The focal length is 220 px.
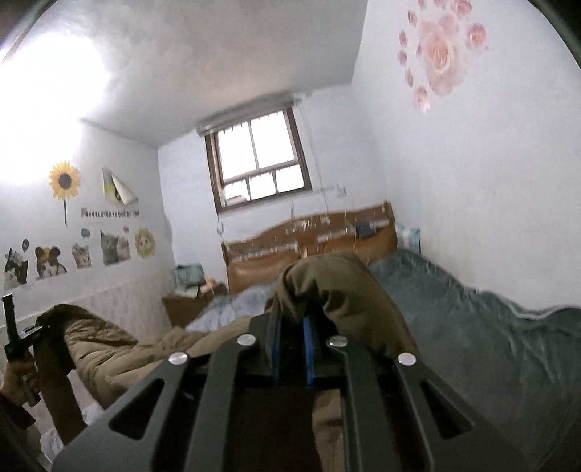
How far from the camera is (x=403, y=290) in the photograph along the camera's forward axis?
3.978 feet

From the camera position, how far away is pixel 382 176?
6.834ft

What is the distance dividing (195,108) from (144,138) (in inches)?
30.86

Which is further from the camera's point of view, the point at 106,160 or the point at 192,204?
the point at 192,204

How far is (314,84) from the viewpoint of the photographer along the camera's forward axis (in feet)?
6.49

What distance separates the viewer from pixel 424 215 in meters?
1.38

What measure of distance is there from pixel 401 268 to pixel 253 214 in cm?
153.1

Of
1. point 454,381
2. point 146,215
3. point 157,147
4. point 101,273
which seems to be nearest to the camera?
point 454,381

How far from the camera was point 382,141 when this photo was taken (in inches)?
70.26

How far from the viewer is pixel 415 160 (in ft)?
4.22

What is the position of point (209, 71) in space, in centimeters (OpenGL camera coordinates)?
(-68.1, 140.5, -139.6)

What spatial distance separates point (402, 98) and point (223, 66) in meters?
1.42

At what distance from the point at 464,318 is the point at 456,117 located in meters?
0.90

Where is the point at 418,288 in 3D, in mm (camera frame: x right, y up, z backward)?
(764, -300, -1152)

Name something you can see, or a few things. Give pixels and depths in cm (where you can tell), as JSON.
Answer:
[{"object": "blanket", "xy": [471, 326], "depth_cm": 60.8}, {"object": "coat", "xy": [120, 349]}]

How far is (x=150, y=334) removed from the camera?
5.708 ft

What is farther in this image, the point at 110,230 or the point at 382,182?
the point at 382,182

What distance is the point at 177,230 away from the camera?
2.45m
